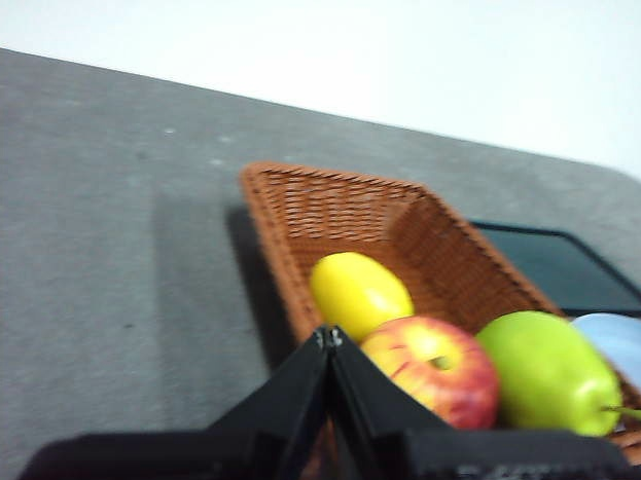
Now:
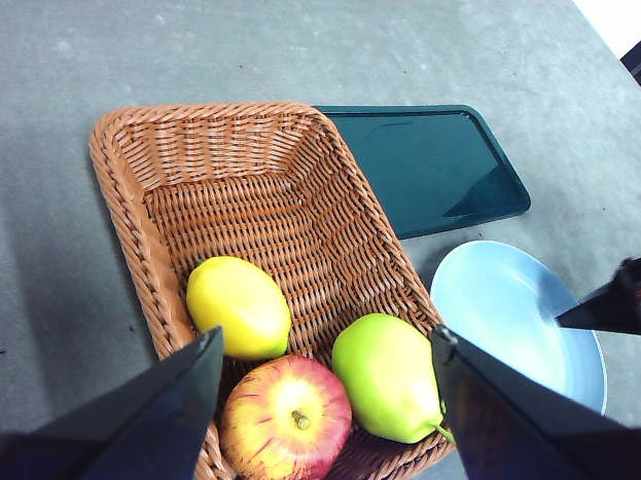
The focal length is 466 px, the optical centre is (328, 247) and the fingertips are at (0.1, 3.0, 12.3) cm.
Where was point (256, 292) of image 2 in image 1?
[379, 279]
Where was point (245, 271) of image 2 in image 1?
[369, 263]
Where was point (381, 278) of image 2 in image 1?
[508, 307]
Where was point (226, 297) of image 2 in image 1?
[352, 276]
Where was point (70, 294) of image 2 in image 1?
[197, 296]
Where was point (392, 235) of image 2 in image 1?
[514, 268]
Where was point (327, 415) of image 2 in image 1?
[469, 363]
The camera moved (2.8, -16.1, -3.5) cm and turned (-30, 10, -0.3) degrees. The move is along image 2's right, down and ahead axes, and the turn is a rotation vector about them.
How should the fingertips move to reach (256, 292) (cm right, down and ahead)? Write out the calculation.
Same point in image 1: (379, 279)
Lens distortion: small
With the camera's turn undone = (379, 279) rotated by (30, -10, 0.3) degrees = (297, 19)
Parallax in y = 19 - 292 = -273 px
Pixels from centre = 19 - 247 = -228 px
Depth = (focal length * move down - pixels from centre * move ahead) / parallax = (466 * (-16.1) - (-228) * (-3.5)) / (-273) = (-7502.6 - 798) / (-273) = -8300.6 / (-273) = 30.4 cm
Right of the camera = (x - centre x) * depth / focal length = (256 - 328) * 30.4 / 466 = -4.7 cm
Down from the camera = (y - centre y) * depth / focal length = (292 - 247) * 30.4 / 466 = 2.9 cm
From the fingertips = (right, down, depth) - fingertips = (-4.7, 2.9, 30.4) - (0.1, 3.0, 12.3) = (-4.8, -0.1, 18.1) cm
Between the fingers? no
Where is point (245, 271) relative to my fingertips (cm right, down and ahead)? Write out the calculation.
Same point in image 1: (369, 263)
Lens distortion: small
With the camera's turn undone = (369, 263) rotated by (30, -10, 0.3) degrees = (286, -2)
Parallax in y = -2 - 271 = -273 px
Pixels from centre = -2 - 247 = -249 px
Depth = (focal length * move down - pixels from centre * move ahead) / parallax = (466 * (-16.1) - (-249) * (-3.5)) / (-273) = (-7502.6 - 871.5) / (-273) = -8374.1 / (-273) = 30.7 cm
Right of the camera = (x - centre x) * depth / focal length = (245 - 328) * 30.7 / 466 = -5.5 cm
Down from the camera = (y - centre y) * depth / focal length = (271 - 247) * 30.7 / 466 = 1.6 cm
From the fingertips = (right, down, depth) - fingertips = (-5.5, 1.6, 30.7) - (0.1, 3.0, 12.3) = (-5.6, -1.4, 18.4) cm
Between the fingers? no
